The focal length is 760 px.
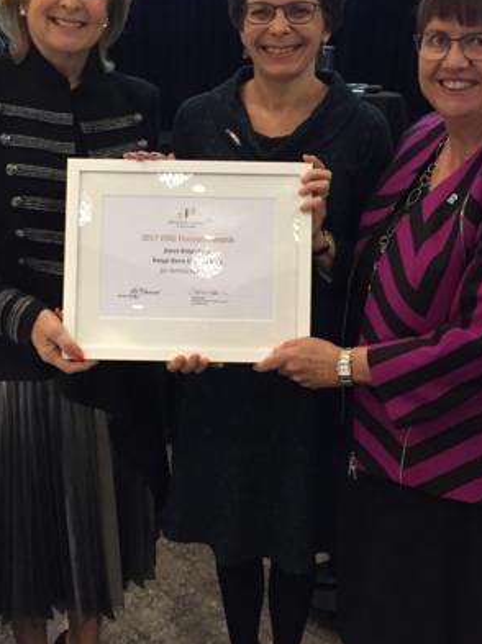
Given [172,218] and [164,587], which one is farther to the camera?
[164,587]

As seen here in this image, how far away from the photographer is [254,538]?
4.96ft

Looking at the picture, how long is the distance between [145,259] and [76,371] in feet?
0.72

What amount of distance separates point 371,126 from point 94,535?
3.09 ft

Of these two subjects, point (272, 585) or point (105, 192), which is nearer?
point (105, 192)

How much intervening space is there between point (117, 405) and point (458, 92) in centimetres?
81

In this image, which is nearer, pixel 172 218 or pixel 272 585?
pixel 172 218

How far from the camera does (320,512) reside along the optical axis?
4.91 ft

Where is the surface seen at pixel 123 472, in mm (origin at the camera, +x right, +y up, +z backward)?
(-229, -293, -1519)

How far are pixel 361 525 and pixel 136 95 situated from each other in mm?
877

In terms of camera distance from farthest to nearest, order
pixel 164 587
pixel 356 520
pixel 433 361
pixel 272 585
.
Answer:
pixel 164 587
pixel 272 585
pixel 356 520
pixel 433 361

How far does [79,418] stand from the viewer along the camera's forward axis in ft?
4.73

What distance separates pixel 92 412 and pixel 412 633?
667mm

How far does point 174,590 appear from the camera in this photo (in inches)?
87.8

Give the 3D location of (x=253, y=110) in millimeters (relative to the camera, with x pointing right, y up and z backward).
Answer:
(23, 393, -1393)

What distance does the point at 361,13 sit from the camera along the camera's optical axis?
12.1 feet

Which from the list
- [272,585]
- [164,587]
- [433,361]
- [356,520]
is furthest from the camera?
[164,587]

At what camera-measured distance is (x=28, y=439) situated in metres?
1.44

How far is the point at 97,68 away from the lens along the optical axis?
1.39m

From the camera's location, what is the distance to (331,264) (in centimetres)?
135

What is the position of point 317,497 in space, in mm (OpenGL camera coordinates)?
(143, -328, -1471)

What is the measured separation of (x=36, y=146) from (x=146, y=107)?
0.82 ft

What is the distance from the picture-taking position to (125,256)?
4.06 ft
